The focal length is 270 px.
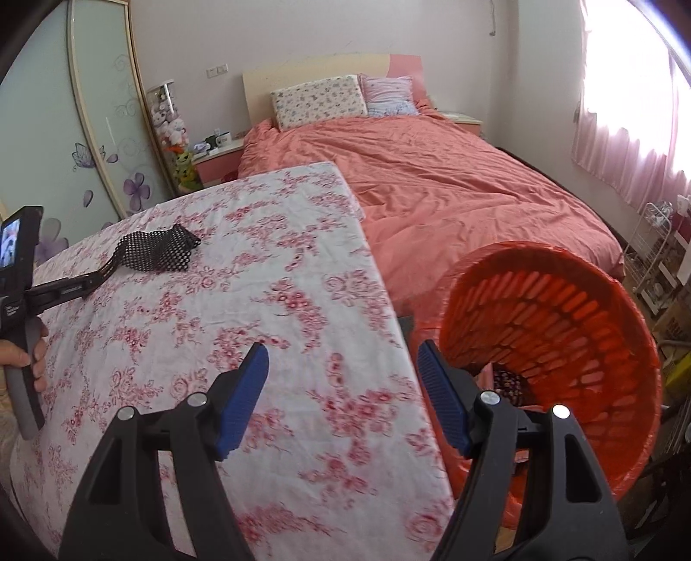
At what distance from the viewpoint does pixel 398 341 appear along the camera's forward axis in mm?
167

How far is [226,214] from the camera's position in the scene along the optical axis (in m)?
0.310

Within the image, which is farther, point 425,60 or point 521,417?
point 425,60

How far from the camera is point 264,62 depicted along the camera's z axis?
1.471 metres

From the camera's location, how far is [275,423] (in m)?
0.134

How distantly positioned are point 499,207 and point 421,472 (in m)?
0.820

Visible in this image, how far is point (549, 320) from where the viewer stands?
10.45 inches

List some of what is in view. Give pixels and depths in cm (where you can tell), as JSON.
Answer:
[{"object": "bed", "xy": [454, 185], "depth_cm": 87.2}, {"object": "orange basket", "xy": [605, 327]}]

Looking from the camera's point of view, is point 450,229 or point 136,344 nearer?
point 136,344

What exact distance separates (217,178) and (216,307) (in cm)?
190.1

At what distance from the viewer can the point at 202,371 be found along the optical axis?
15.9 cm

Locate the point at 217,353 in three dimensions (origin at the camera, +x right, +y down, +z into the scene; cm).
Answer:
(-9.0, 5.1, 17.0)

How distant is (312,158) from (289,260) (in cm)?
105.5

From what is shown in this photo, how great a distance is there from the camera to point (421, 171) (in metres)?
0.963

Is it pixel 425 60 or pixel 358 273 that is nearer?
pixel 358 273

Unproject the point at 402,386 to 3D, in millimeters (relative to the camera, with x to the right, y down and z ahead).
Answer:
(34, 61, 145)

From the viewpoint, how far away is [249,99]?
1.590 meters

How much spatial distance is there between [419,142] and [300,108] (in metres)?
0.931
